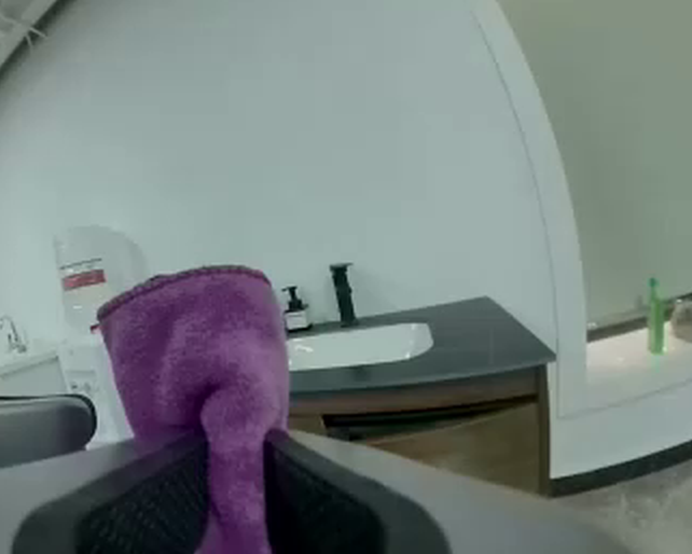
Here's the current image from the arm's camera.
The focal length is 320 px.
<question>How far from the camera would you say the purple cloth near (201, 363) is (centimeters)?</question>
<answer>approximately 9 cm</answer>
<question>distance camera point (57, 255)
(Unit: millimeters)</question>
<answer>approximately 948 mm</answer>
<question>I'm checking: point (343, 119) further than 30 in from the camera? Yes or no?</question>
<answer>yes</answer>
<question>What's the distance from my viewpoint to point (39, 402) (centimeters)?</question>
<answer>approximately 8 cm</answer>
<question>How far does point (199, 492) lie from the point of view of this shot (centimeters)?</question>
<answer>approximately 8 cm</answer>
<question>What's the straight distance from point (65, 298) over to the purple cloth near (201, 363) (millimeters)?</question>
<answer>approximately 1343 mm</answer>
